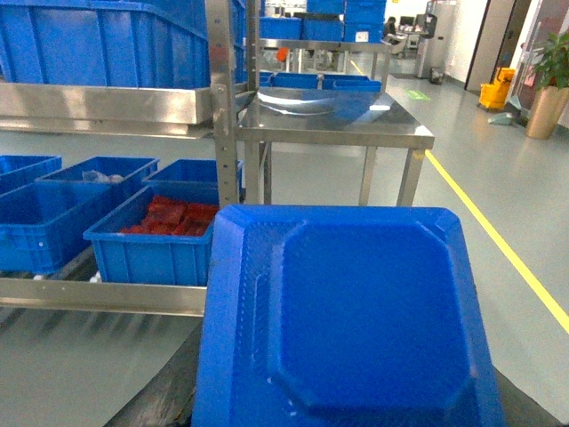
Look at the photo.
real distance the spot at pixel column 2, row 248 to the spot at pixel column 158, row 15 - 82.9 centimeters
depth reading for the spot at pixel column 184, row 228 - 124.0 centimeters
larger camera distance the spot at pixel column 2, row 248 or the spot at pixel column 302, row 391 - the spot at pixel column 2, row 248
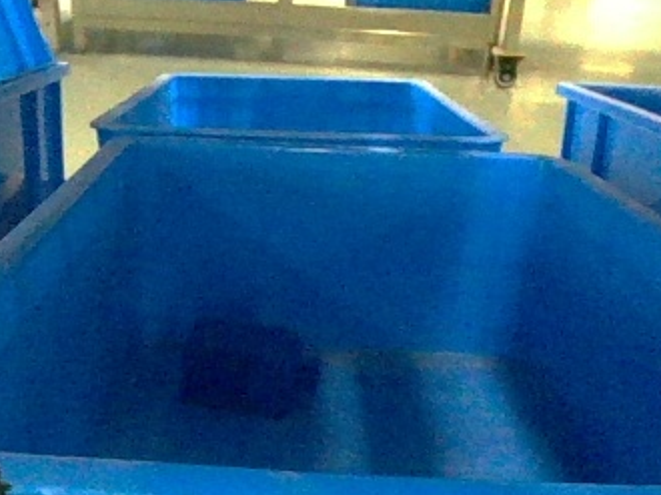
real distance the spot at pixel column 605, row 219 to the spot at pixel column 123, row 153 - 30.4 centimeters
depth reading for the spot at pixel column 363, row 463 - 48.0 centimeters
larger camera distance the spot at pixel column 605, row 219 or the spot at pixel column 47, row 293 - the spot at pixel column 605, row 219
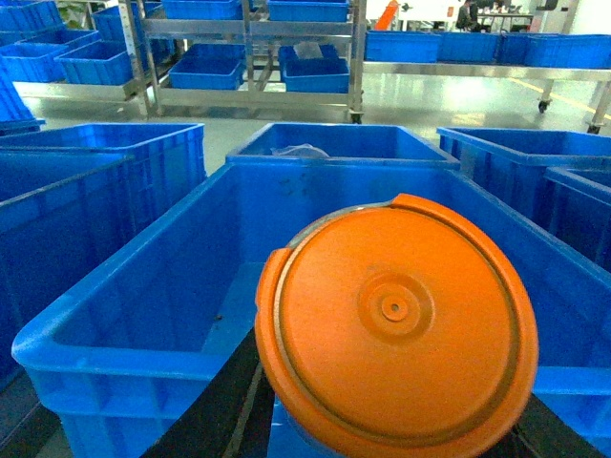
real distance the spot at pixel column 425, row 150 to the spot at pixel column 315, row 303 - 71.3 centimeters
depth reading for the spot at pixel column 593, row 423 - 18.1 centimeters
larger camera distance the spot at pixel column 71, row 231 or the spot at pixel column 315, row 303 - the spot at pixel column 71, row 231
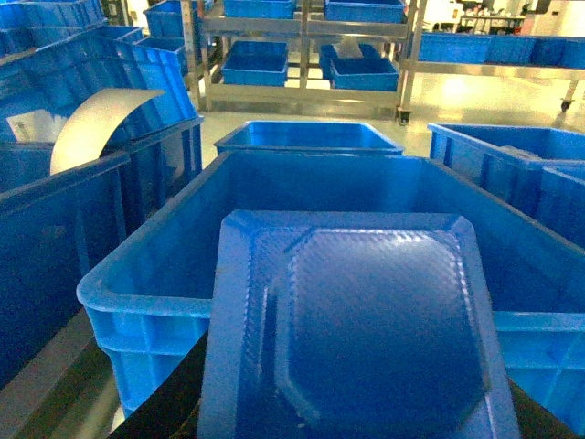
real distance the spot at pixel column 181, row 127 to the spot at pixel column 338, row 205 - 41.2 centimeters
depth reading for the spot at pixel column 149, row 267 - 25.5 centimeters
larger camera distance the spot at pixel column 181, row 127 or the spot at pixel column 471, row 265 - the spot at pixel column 181, row 127
